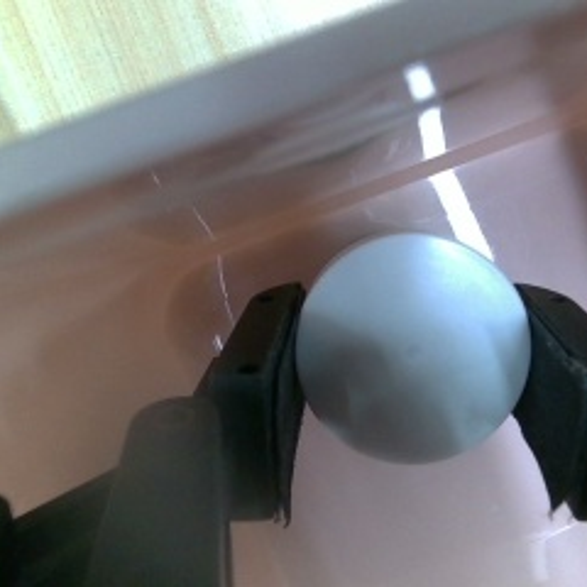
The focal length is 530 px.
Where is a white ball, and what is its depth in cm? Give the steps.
Location: (414, 346)
Opposite edges: (297, 348), (529, 348)
Size in pixels = 529 - 297 = 232 px
Physical size: about 3.8 cm
Distance from the camera = focal length * physical size / size in pixels = 530 * 3.8 / 232 = 8.7 cm
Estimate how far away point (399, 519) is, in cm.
16.7
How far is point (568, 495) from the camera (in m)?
0.075
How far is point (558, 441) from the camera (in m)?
0.079
